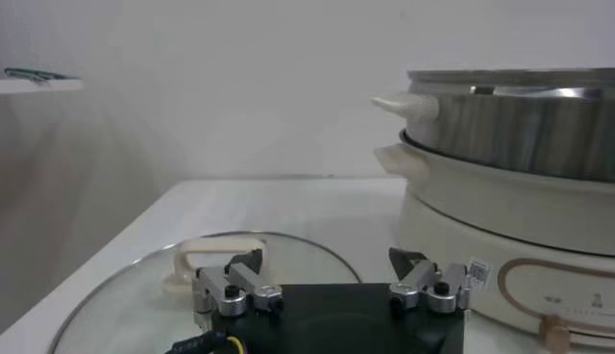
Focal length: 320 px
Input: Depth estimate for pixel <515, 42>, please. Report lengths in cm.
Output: 60.3 cm
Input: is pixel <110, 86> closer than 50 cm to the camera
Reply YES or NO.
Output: NO
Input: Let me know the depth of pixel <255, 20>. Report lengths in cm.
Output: 58.8 cm
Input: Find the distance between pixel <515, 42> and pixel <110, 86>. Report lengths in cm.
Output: 79.9 cm
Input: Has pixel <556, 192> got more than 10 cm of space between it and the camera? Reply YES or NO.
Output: YES
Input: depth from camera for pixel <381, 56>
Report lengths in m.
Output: 0.611 m
